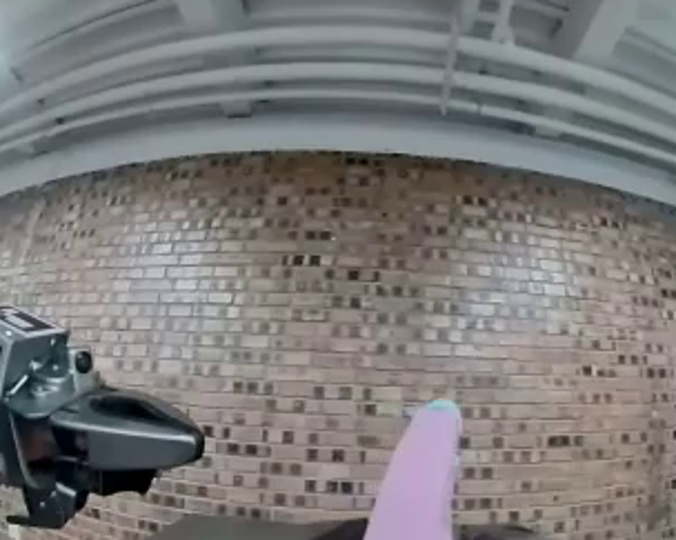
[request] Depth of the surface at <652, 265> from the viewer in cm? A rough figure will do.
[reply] It's about 129 centimetres away.
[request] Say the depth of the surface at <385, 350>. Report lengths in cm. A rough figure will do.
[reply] It's roughly 127 centimetres from the lens.
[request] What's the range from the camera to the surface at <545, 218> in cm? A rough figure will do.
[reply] Its depth is about 145 centimetres.
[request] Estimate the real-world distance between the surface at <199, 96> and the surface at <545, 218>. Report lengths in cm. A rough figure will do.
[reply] I'd say 179 centimetres.
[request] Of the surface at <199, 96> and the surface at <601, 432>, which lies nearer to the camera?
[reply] That's the surface at <601, 432>.
